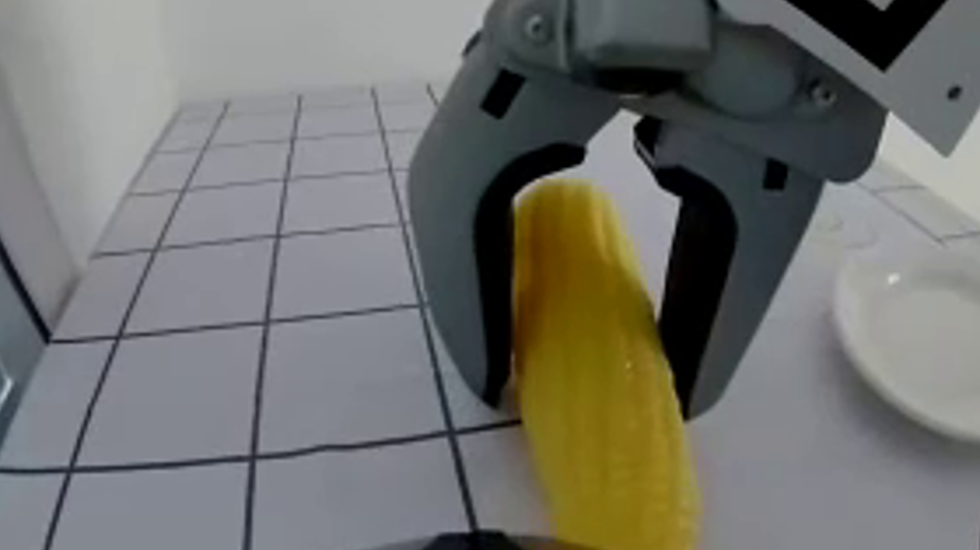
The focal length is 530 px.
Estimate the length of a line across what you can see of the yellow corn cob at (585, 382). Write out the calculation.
Actual span ≈ 4.3 cm
Opposite edges: (521, 399), (667, 362)
Apparent span = √((667 - 521)² + (399 - 362)²) = 151 px
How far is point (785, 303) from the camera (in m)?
0.225
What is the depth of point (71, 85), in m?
0.245
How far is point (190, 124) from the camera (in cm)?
39.0
